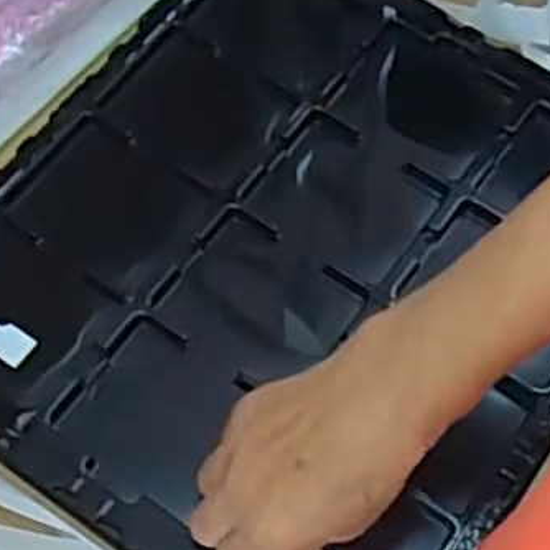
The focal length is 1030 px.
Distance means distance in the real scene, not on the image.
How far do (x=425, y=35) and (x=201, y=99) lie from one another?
14.4 centimetres

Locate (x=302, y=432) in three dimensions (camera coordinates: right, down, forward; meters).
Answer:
(0.011, 0.066, 0.429)

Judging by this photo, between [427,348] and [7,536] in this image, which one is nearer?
[427,348]

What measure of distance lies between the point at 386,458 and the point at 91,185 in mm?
263

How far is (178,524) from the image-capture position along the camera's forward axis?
50.4 centimetres

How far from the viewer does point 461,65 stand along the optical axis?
63.3 centimetres

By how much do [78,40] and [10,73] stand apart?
4.8 cm

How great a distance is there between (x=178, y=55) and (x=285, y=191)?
0.11m

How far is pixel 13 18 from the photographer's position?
0.61m

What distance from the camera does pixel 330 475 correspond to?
419 millimetres

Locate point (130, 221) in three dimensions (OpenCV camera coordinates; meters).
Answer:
(-0.081, -0.030, 0.585)

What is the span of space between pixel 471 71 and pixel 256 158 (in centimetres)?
14.3

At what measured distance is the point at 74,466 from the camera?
1.706 ft

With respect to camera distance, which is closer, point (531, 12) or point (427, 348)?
point (427, 348)

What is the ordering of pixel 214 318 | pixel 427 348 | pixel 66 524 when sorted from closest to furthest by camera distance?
pixel 427 348, pixel 66 524, pixel 214 318

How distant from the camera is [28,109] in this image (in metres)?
0.61

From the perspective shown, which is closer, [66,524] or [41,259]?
[66,524]

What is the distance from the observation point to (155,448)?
0.53 m

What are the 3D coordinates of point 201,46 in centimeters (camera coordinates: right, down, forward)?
(-4.4, -13.8, 63.6)

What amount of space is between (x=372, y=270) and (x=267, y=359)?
78 millimetres

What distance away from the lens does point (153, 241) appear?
580mm

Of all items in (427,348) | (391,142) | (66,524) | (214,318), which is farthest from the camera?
(391,142)

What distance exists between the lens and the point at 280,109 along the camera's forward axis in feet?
2.04
